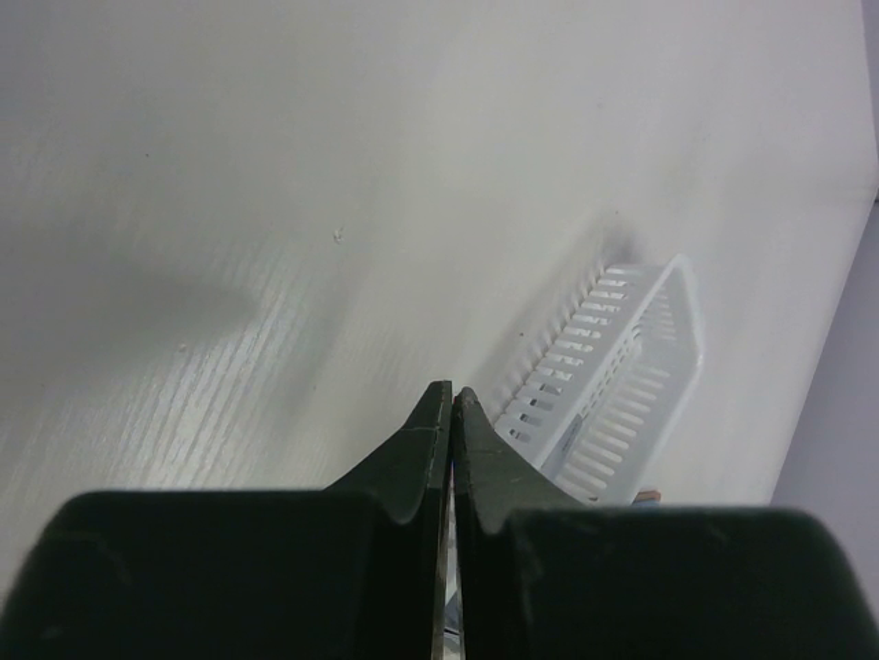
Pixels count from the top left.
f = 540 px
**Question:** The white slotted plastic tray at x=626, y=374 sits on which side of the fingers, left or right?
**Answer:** Right, that's it.

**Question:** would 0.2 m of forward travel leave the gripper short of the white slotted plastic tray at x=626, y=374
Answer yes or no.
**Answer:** no

